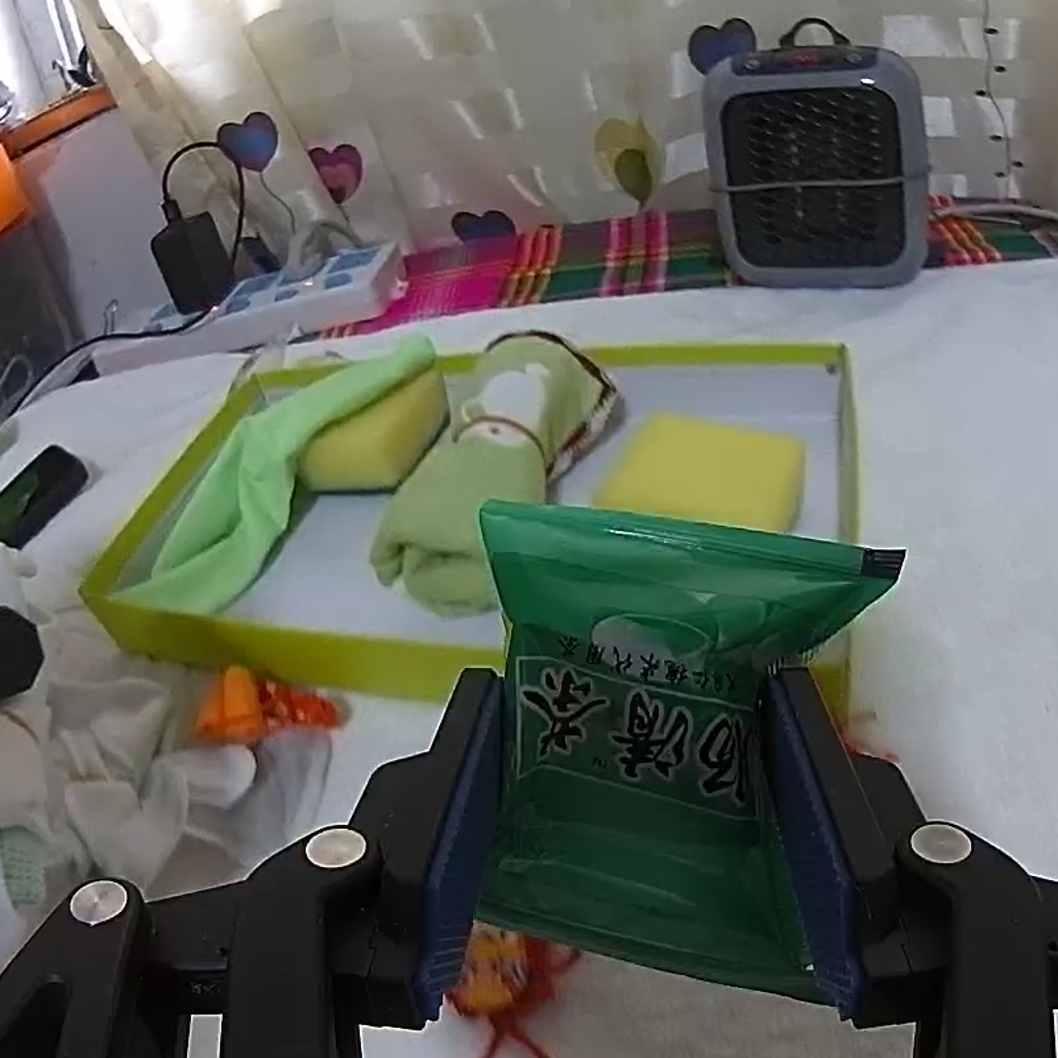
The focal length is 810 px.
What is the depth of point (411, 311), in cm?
50.7
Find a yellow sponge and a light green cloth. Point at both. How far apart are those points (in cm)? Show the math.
Yellow sponge: at (687, 468), depth ~ 25.8 cm
Light green cloth: at (431, 551), depth ~ 25.0 cm
Gap in the image plane ~ 8.5 cm
Depth gap = 25.8 - 25.0 = 0.8 cm
Total distance = sqrt(gap in the image plane**2 + depth gap**2) = sqrt(8.5**2 + 0.8**2) = 8.5 cm
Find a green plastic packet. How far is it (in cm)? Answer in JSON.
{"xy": [635, 843], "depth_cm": 10.9}
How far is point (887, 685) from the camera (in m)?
0.222
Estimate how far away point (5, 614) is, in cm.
13.7
